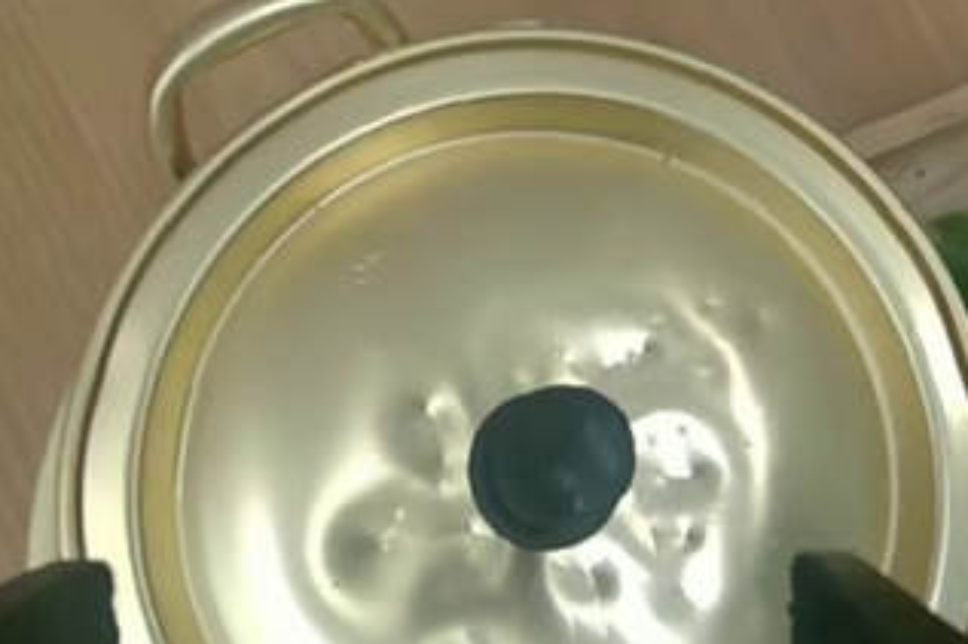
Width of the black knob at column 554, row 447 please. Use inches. Somewhere near 1.1 in.
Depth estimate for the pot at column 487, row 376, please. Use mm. 220 mm from the camera.
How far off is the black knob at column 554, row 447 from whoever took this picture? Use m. Somewhere near 0.192 m.
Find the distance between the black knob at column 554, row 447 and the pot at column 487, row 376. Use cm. Close to 3.2 cm.
